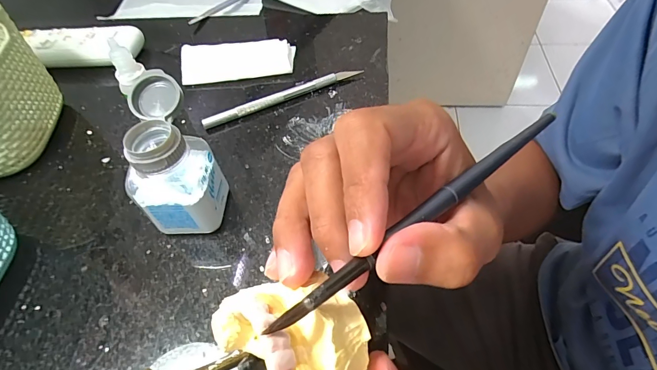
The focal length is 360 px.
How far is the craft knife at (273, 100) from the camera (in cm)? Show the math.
Edge pixels: (203, 126), (361, 70)
True size across the view ≈ 13.9 cm
Apparent size = √((361 − 203)² + (126 − 70)²) = 168 px
Depth = focal length × true size ÷ apparent size = 360 × 13.9 ÷ 168 = 29.8 cm
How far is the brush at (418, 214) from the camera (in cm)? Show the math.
Edge pixels: (262, 333), (556, 116)
True size across the view ≈ 14.2 cm
Apparent size = √((556 − 262)² + (333 − 116)²) = 365 px
Depth = focal length × true size ÷ apparent size = 360 × 14.2 ÷ 365 = 14.0 cm
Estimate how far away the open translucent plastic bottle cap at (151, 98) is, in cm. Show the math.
Edge pixels: (126, 96), (183, 96)
True size across the view ≈ 3.2 cm
Apparent size = 183 − 126 = 57 px
Depth = focal length × true size ÷ apparent size = 360 × 3.2 ÷ 57 = 20.2 cm
